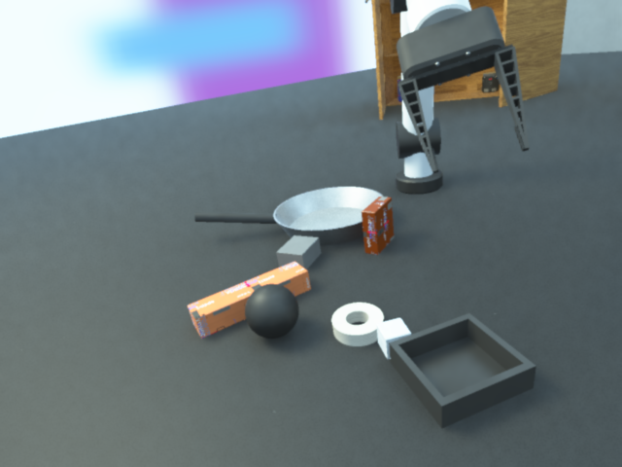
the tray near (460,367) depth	451 mm
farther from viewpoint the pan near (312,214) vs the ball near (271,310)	the pan
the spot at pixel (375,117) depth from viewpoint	1981 mm
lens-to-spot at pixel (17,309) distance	730 mm
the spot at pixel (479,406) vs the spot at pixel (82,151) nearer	the spot at pixel (479,406)
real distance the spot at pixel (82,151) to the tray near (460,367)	2552 mm
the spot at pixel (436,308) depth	556 mm
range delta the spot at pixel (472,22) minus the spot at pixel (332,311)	-128 mm
